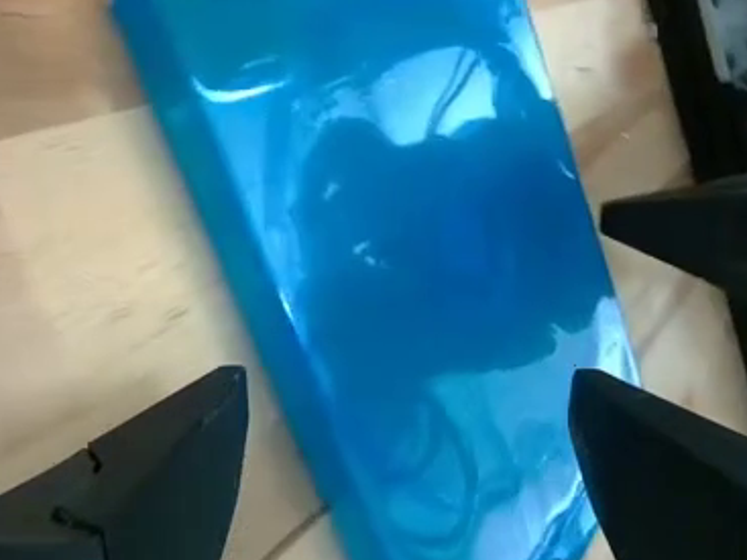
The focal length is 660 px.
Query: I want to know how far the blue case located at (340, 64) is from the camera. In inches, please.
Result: About 5.7 inches
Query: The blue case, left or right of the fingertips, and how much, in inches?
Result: Left by 0.5 inches
